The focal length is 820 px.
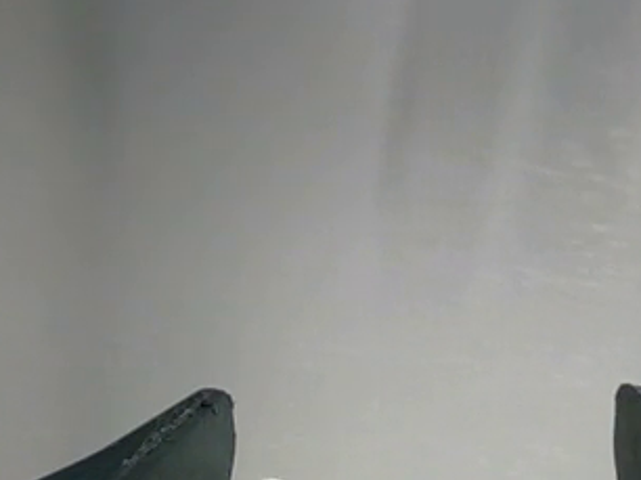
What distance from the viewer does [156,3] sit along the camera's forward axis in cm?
19.8

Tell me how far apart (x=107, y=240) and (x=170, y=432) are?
113 mm

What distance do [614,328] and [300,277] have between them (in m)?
0.092

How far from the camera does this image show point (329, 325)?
0.232m

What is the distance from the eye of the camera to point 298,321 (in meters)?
0.232

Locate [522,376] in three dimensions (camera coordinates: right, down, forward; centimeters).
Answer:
(6.0, 4.1, 23.8)

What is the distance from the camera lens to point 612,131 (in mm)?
207

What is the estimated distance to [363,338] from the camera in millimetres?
234

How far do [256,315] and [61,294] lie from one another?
5.2cm

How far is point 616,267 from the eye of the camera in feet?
0.731

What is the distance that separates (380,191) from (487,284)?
0.041 m

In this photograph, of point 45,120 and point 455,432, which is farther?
point 455,432

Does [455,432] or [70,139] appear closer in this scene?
[70,139]

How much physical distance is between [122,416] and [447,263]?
0.347ft

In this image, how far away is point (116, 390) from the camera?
0.242 metres

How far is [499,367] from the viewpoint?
0.778ft

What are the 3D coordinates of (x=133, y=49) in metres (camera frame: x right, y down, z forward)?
(-0.044, -0.044, 0.202)

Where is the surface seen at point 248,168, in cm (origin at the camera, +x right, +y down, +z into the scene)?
(-1.8, -1.8, 21.4)

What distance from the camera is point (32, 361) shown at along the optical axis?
23.8 cm

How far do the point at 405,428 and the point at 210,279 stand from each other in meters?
0.075

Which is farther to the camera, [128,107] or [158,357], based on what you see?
[158,357]
